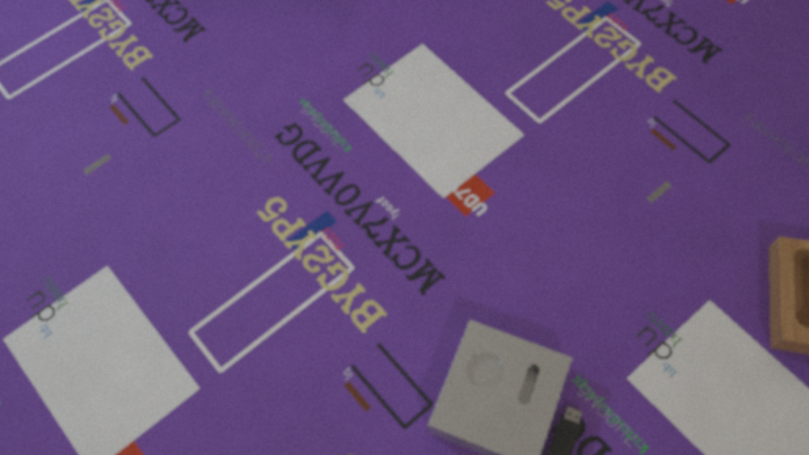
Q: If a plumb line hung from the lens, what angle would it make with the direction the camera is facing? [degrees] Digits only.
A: 27
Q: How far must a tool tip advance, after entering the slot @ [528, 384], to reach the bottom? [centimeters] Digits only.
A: 1.2
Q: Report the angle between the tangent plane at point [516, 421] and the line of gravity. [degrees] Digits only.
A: 90
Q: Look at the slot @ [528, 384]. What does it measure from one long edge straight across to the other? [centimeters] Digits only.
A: 0.6
